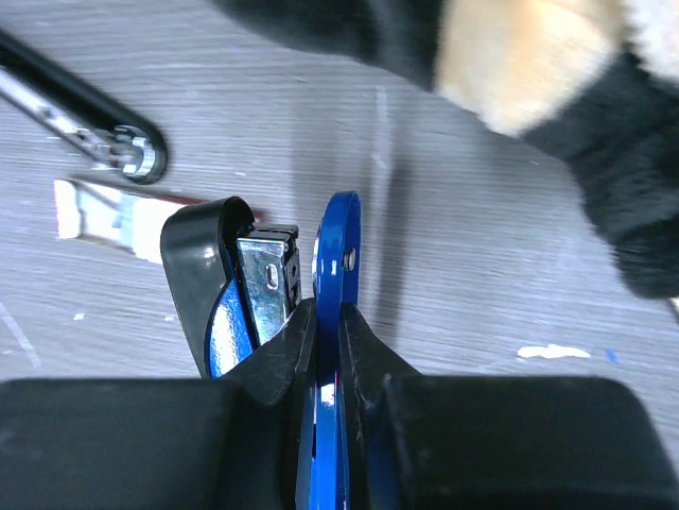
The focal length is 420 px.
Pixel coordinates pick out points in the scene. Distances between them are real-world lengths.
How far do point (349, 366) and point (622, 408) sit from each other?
59 millimetres

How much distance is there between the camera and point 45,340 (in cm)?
31.8

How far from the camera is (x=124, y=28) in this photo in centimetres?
22.7

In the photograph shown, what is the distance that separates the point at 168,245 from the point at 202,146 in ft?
0.39

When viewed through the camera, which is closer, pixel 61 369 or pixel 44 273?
pixel 44 273

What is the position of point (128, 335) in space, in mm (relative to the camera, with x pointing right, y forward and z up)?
(-144, 291, -53)

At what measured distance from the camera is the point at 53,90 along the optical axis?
22.7 cm

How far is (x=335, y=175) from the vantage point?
0.711ft

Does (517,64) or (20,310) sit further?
(20,310)

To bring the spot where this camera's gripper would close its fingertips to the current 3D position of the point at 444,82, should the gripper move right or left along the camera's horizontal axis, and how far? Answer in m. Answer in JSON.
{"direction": "right", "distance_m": 0.029}

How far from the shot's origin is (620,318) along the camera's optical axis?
197 millimetres

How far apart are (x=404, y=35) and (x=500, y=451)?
89mm

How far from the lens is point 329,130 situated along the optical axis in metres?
0.21

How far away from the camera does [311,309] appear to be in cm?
13.2

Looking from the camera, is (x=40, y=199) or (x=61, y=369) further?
(x=61, y=369)

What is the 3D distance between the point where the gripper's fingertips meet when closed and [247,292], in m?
0.03

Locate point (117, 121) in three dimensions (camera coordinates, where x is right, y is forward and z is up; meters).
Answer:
(-0.120, 0.229, 0.077)

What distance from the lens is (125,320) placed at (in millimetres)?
288

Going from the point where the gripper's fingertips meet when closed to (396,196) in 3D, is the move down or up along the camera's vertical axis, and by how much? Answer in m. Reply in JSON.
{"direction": "up", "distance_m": 0.050}

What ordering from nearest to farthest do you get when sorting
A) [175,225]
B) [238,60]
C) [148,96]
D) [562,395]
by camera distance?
[562,395] → [175,225] → [238,60] → [148,96]

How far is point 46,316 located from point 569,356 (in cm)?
35.0

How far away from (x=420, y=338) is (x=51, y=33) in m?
0.28

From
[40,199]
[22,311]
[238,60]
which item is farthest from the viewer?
[22,311]

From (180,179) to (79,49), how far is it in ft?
0.31

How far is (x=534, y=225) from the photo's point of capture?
0.20 metres

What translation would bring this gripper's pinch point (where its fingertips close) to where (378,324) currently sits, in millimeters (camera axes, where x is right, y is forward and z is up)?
(27, 84, -18)

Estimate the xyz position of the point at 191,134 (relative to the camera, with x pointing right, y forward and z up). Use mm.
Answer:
(-80, 234, 70)
